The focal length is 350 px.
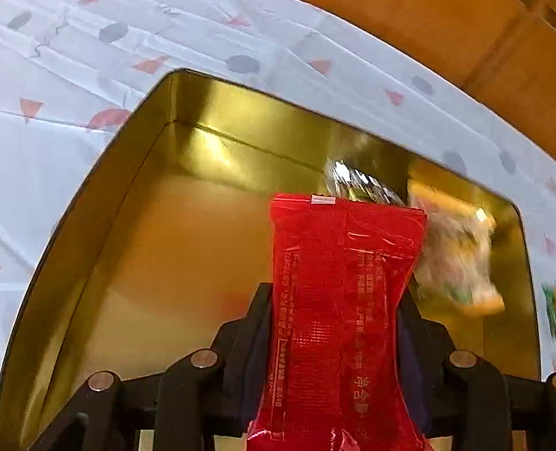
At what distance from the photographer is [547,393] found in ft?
0.189

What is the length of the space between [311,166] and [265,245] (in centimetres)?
7.2

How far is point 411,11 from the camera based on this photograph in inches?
14.23

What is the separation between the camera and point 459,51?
1.225 feet

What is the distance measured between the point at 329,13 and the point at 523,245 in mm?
355

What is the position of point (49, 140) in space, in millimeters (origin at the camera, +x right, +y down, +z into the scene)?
(-175, -58, 219)

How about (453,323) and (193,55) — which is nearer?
(453,323)

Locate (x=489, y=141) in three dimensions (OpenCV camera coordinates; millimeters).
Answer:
(249, -98, 353)

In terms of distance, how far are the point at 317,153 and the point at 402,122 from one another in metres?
0.129

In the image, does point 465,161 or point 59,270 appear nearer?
point 59,270

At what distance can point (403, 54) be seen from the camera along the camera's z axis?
1.265 feet

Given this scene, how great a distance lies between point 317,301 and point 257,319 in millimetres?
19

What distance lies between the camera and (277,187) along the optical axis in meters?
0.245

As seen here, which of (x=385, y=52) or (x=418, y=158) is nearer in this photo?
(x=418, y=158)

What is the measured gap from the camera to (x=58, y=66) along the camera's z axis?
25.0 cm

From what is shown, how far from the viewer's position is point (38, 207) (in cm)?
19.7

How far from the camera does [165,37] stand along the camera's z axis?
293 millimetres

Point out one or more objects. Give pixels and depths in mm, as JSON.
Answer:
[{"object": "red snack packet", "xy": [343, 342], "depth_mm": 98}, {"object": "open gold box", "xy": [71, 234], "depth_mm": 156}]
